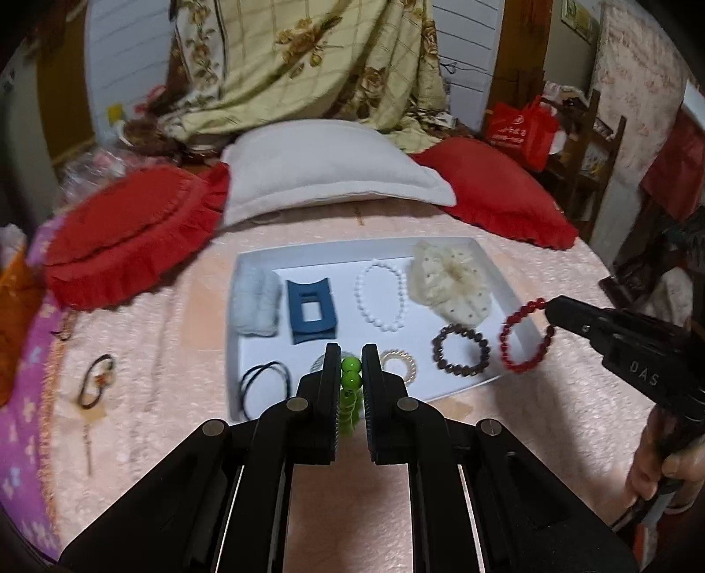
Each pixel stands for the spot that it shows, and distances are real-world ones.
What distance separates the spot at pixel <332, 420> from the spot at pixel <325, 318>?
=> 19.0 cm
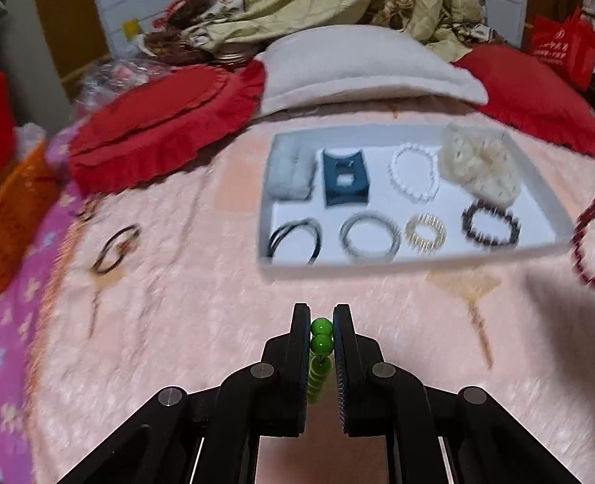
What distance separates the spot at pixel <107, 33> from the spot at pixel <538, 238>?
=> 146.7 cm
